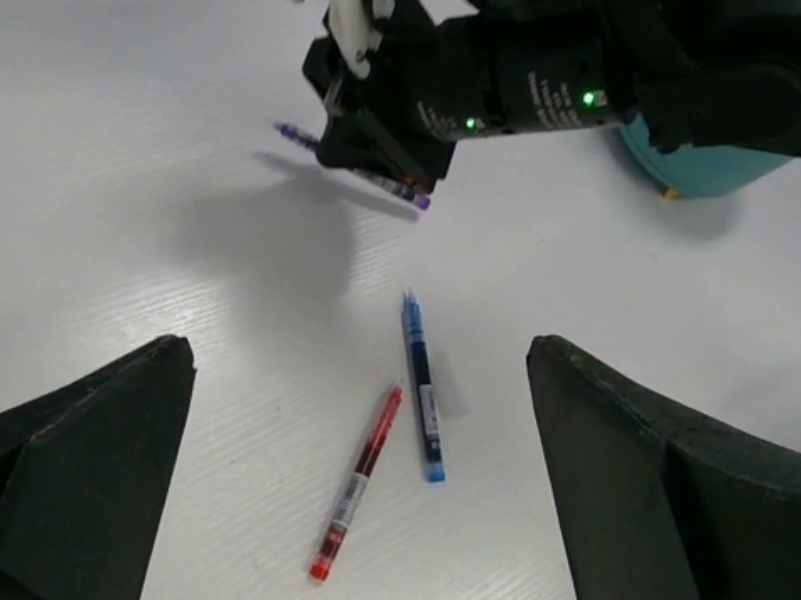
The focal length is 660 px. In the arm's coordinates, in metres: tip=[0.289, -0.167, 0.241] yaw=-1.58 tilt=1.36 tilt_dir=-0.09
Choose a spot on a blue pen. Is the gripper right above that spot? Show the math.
Blue pen: at (410, 312)
Spot straight below the gripper: (214, 490)
Error right in the picture ~ 0.110 m
Error up in the picture ~ 0.113 m
Picture right, in the arm's axes = (cos(yaw), sin(yaw)) = (cos(-1.58), sin(-1.58)) = (-0.009, -1.000)
Picture up, in the arm's axes = (-sin(yaw), cos(yaw)) = (1.000, -0.009)
Move = error right * picture right + error up * picture up = 0.110 * (-0.009, -1.000) + 0.113 * (1.000, -0.009) = (0.112, -0.111) m
Target = tip + move = (0.289, -0.167) + (0.112, -0.111) = (0.401, -0.278) m
Length of the move = sqrt(0.112**2 + (-0.111)**2) = 0.158 m
Lined up (within 0.02 m)? 0.158 >= 0.02, so no
